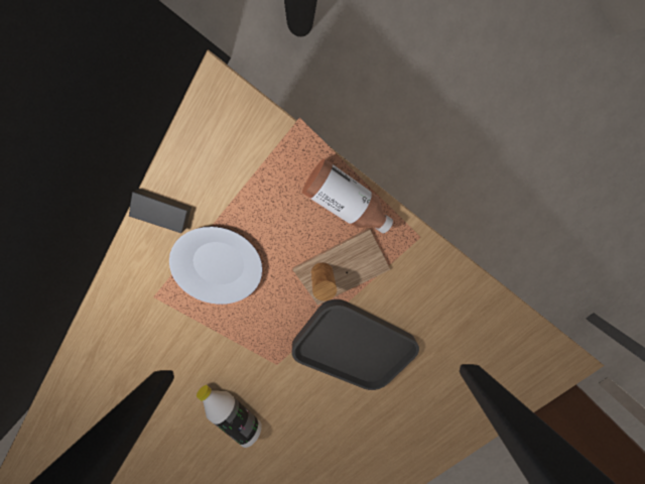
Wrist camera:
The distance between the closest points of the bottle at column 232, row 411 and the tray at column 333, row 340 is 18.8cm.
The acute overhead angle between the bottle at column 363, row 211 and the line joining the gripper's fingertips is 35°.
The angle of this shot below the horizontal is 64°.
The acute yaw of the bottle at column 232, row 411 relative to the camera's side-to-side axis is 62°.
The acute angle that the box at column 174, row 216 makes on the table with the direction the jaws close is 24°.
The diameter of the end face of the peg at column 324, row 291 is 4.3cm.
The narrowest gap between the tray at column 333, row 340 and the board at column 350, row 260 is 0.7cm.
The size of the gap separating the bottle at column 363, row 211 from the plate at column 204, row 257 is 13.4cm.
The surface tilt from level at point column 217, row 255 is 0°.
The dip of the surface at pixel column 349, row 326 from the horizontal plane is 0°.
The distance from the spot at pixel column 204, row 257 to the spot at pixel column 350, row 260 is 27.6cm.
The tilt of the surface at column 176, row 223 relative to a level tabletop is 1°.
